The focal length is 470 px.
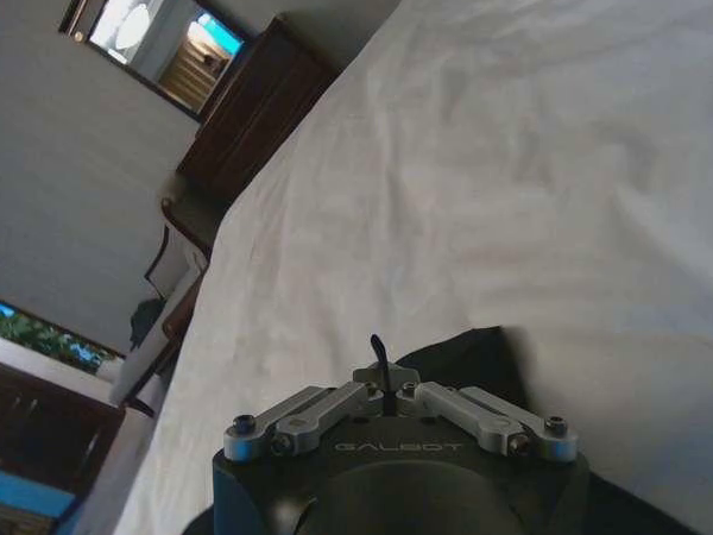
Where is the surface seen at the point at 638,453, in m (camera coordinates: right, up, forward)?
(0.131, -0.086, 0.212)

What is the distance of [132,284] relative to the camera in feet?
12.70

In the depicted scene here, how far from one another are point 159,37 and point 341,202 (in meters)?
2.90

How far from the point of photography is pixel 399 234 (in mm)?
512

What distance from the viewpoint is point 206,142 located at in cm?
287.0

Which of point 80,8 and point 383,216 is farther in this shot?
point 80,8

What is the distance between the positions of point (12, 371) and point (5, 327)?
2.412 feet

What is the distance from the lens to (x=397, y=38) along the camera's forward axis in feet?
3.12

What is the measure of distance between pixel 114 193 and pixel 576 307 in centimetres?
378.4

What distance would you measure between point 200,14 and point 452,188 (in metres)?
3.06

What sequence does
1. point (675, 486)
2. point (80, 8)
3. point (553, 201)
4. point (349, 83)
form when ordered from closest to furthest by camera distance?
point (675, 486) → point (553, 201) → point (349, 83) → point (80, 8)

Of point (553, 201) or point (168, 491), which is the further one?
point (168, 491)

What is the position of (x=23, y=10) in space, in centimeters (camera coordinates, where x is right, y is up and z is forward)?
(-203.0, 157.0, 284.0)

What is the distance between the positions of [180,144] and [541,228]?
3.41m

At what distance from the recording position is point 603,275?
0.903 feet

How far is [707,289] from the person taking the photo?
0.22m

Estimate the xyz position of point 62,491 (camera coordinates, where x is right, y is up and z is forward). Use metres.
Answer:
(-2.522, -1.923, 3.963)

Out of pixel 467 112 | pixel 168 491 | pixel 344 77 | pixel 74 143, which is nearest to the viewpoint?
pixel 467 112

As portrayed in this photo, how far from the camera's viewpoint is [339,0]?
2.95 meters

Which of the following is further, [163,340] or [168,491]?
[163,340]

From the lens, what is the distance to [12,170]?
10.915ft

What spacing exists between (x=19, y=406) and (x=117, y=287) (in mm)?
1500

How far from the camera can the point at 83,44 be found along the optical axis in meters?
2.95
